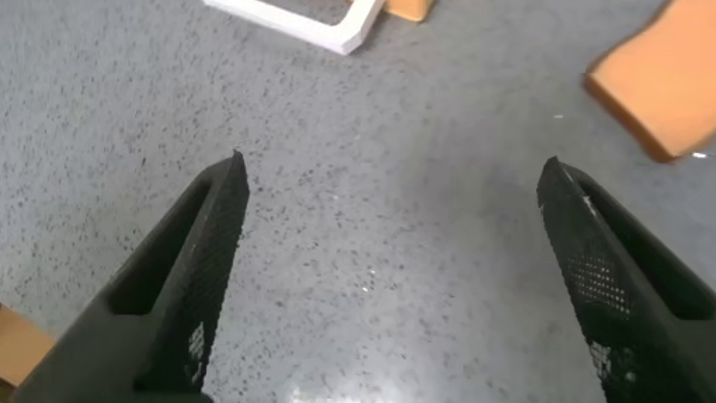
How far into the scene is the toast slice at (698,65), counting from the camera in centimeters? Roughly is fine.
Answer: 30 cm
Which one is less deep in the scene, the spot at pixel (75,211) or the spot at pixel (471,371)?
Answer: the spot at pixel (471,371)
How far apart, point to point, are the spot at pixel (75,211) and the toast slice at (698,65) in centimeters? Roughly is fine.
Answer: 48 cm
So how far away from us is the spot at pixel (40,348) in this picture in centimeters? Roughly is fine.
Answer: 40 cm
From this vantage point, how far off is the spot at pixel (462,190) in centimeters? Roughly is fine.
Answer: 33 cm
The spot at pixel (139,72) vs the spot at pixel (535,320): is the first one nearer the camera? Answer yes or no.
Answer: no
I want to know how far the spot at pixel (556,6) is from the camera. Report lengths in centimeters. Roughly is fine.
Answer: 34 cm
